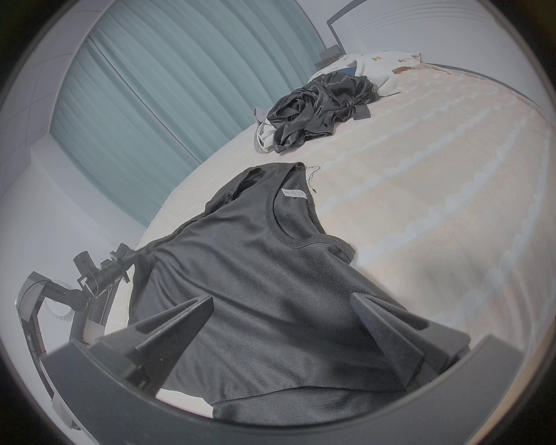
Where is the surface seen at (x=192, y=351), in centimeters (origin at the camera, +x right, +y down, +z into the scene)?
(-10.8, 16.3, 13.8)

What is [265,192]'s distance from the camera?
253mm

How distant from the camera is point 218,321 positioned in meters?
0.149

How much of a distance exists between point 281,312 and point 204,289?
136 mm

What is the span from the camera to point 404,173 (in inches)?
5.46

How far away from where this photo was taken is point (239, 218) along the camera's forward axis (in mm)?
252

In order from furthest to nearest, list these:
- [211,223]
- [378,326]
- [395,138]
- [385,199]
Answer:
[211,223] > [395,138] > [385,199] > [378,326]

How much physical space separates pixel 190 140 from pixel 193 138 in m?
0.047

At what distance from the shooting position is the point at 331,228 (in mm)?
156

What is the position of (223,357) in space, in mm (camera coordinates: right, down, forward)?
(-56, 139, 117)

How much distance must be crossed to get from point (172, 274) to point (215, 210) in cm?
17.2

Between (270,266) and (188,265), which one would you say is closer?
(270,266)

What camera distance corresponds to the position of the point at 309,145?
11.72 inches

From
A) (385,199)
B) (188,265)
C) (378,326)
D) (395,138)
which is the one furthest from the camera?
(188,265)

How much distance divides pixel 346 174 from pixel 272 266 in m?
0.153

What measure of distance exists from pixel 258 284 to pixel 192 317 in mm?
95

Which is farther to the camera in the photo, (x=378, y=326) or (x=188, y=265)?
(x=188, y=265)

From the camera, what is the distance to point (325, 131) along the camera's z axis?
0.274 m

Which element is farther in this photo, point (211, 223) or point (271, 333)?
point (211, 223)

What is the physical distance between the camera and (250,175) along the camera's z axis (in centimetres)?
29.9

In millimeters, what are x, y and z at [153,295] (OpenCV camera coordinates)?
(-308, 179, 283)

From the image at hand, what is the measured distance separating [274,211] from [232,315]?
0.476 ft

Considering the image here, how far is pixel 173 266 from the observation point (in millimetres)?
296
